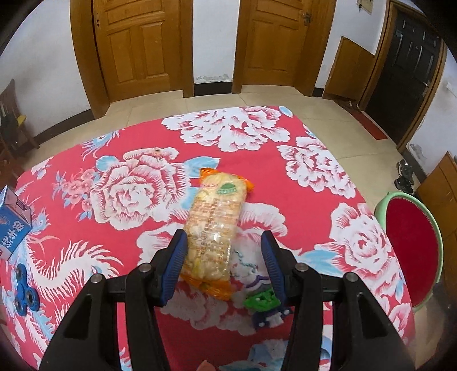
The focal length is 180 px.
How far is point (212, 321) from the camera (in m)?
0.102
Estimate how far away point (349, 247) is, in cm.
13.8
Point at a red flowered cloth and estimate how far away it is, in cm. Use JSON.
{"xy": [286, 182], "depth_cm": 18.1}
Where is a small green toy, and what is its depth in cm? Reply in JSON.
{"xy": [261, 301], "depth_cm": 9.9}
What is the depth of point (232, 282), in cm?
12.1
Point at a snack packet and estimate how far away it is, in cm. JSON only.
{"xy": [212, 225], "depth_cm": 12.6}
